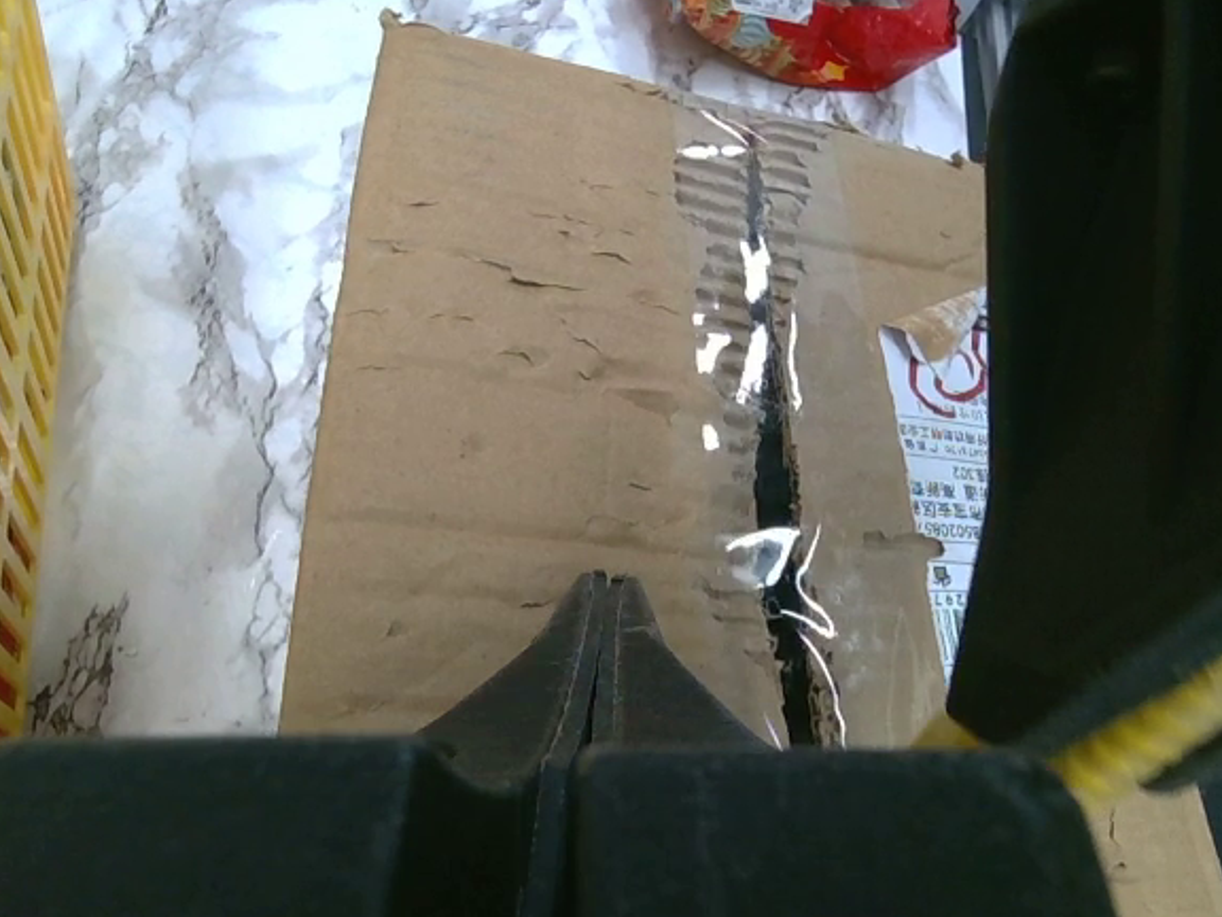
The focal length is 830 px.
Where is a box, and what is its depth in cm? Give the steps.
Location: (592, 257)
Endpoints: (328, 375), (901, 447)
Span in the image = sqrt((901 - 328)**2 + (447 - 375)**2) = 578 px
Real span ~ 12.2 cm
Distance = focal length * real span / span in the image = 830 * 12.2 / 578 = 17.5 cm
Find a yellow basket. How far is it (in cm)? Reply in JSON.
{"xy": [13, 162], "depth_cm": 23.9}
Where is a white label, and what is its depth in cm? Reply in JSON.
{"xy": [938, 398], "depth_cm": 19.9}
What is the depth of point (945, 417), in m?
0.197
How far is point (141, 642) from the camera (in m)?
0.290
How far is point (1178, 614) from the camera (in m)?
0.071
